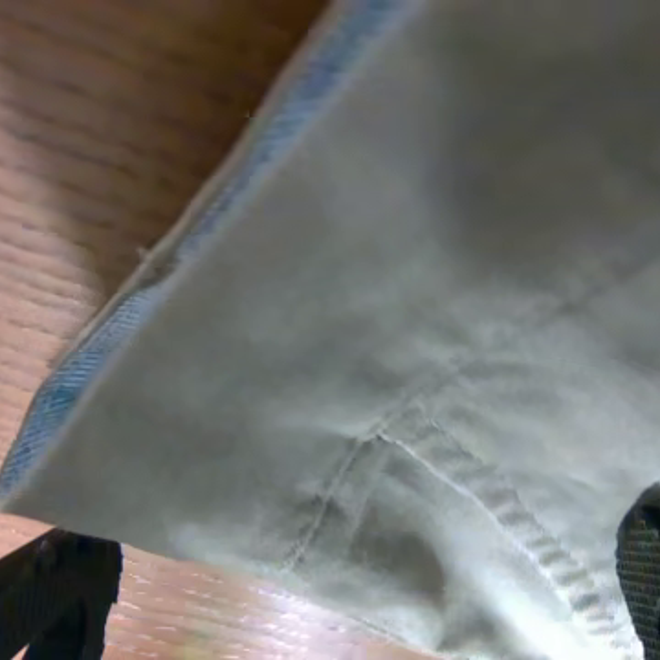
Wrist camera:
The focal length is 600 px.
| the wrinkled cloth at (539, 290) left/right of gripper | right |
| distance camera to the wrinkled cloth at (539, 290) (cm) | 7 |
